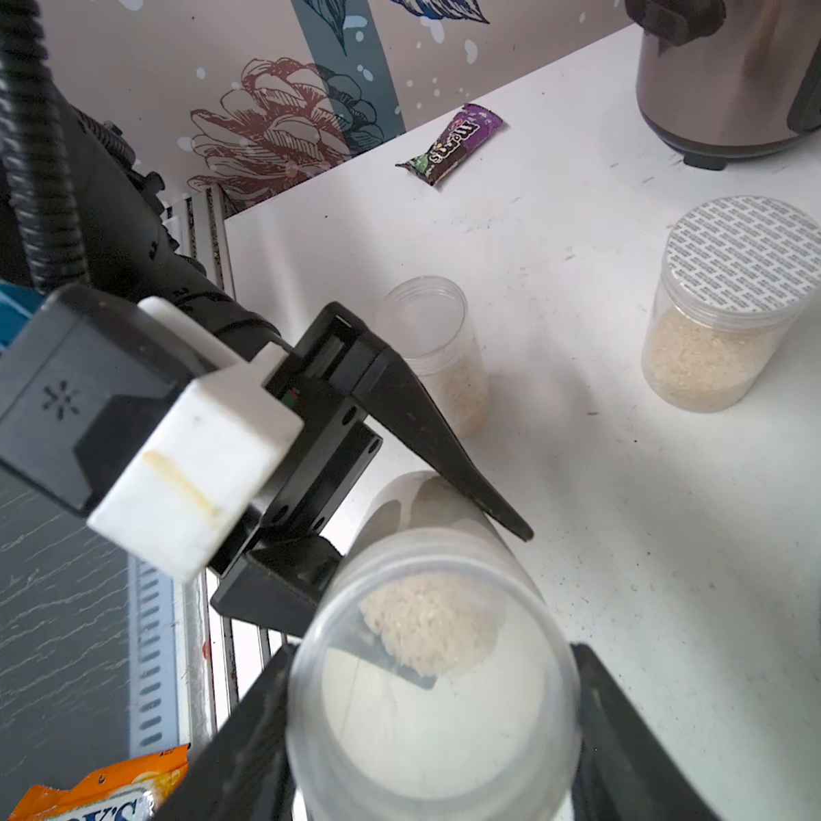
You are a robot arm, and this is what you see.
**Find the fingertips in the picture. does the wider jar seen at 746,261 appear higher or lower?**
higher

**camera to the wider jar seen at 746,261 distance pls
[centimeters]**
26.5 centimetres

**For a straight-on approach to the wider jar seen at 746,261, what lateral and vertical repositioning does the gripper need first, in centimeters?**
17.8 centimetres to the right, then 3.9 centimetres up

